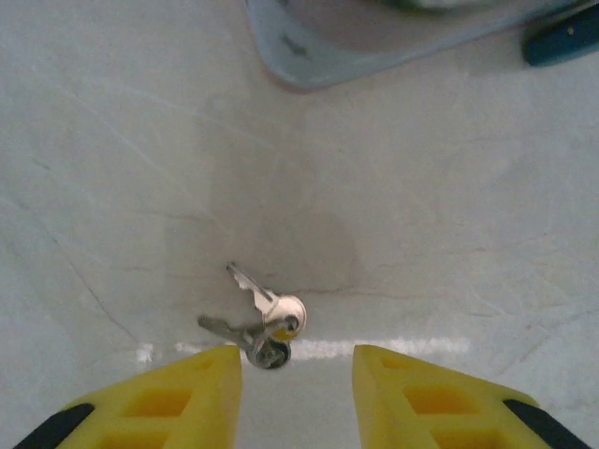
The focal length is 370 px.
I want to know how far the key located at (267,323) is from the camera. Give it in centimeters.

11.4

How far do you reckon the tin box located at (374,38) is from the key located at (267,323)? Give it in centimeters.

8.7

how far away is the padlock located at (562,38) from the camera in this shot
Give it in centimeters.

9.4

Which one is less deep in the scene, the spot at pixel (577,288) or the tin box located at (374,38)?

tin box located at (374,38)

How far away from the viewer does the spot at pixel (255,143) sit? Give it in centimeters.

10.2

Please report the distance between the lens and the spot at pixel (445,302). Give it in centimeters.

12.0

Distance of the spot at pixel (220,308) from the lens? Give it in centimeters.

11.1

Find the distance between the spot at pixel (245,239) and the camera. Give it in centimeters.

10.7

